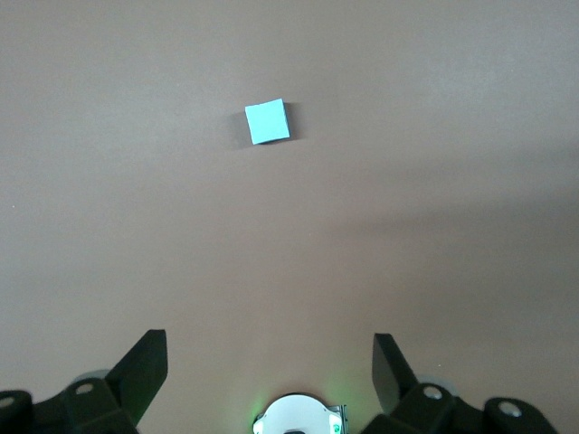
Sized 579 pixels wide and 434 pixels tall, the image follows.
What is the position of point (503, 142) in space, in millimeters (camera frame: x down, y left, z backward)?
(-137, -367, -605)

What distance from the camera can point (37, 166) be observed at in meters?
0.62

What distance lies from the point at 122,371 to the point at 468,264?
0.66 meters

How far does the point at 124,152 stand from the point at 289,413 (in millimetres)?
591

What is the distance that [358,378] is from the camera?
2.327 feet

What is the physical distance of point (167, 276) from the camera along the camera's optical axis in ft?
2.19

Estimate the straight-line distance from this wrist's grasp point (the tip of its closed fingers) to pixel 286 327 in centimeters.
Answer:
54.3

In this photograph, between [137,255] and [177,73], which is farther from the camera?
[137,255]

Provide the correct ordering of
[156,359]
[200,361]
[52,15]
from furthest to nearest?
[200,361], [52,15], [156,359]

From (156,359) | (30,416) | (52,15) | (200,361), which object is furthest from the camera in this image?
(200,361)

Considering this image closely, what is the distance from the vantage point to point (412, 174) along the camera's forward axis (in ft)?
2.03

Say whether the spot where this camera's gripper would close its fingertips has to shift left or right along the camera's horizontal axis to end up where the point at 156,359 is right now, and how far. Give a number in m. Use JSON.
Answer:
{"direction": "left", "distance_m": 0.045}

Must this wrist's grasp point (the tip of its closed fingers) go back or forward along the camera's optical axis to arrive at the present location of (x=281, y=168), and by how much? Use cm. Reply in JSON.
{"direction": "forward", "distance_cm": 45.7}

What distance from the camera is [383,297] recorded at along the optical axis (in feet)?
2.20

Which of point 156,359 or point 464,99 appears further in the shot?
point 464,99

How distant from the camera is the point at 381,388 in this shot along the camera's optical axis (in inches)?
5.24

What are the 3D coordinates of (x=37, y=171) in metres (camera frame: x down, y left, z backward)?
(-0.089, 0.459, -0.626)

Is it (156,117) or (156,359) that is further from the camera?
(156,117)

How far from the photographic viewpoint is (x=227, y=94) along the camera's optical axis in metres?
0.59

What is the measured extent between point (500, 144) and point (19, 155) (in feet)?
2.79

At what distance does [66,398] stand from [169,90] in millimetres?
582

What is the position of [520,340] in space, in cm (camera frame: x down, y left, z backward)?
(23.6, -45.1, -68.6)

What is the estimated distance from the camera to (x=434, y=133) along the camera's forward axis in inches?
23.78

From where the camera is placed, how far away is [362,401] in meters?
0.72

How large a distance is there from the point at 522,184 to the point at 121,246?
74.0cm

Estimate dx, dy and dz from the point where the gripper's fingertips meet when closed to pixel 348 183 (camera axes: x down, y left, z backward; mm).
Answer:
(-128, -111, -461)

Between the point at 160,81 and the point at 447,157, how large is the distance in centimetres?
51.1
